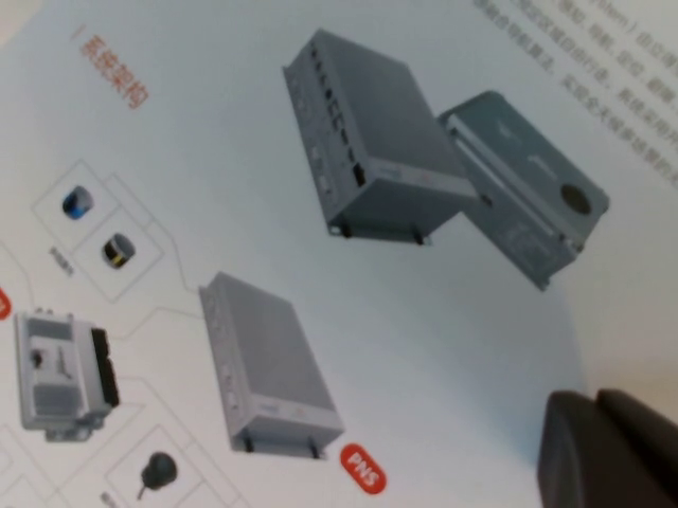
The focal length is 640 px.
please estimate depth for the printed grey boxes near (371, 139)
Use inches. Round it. 5
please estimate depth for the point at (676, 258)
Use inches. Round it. 5
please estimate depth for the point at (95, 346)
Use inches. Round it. 6
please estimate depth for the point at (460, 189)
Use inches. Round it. 5
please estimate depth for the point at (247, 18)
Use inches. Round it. 6
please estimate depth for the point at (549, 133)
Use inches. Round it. 6
